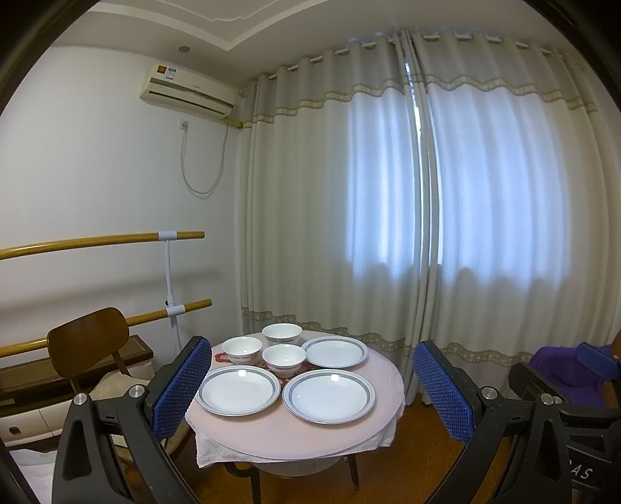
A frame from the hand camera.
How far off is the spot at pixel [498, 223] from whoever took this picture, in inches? It's roughly 36.3 in from the lens.
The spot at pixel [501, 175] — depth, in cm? That's 86.6 cm.
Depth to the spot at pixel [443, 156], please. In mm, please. Depth: 1060 mm.
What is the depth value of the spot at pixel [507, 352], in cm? Close to 94.6 cm.
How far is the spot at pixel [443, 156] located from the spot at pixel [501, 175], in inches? Just about 13.3 in.
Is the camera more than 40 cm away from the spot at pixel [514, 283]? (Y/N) Y
